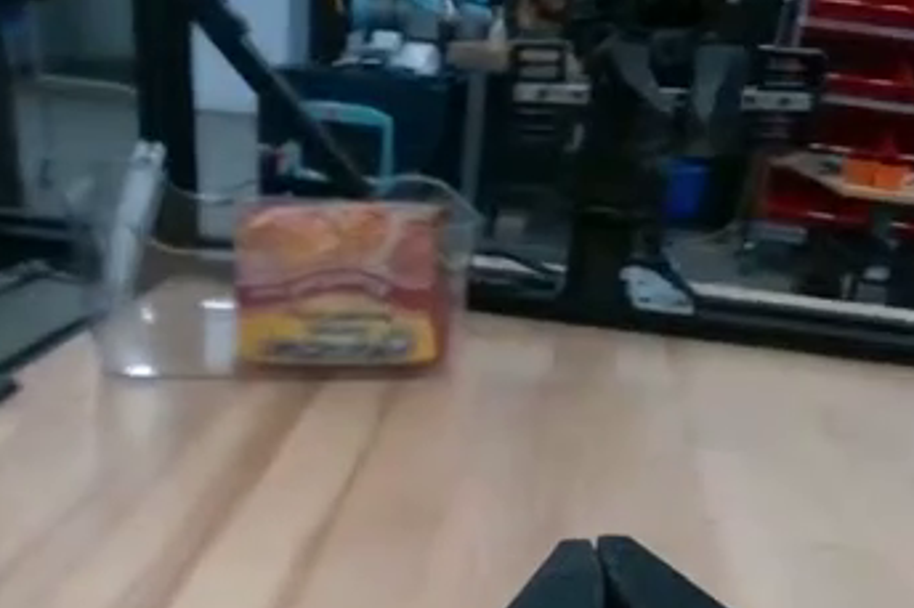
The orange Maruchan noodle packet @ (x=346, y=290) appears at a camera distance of 52.7 centimeters.
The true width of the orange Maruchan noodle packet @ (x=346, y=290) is 12.9 centimeters.
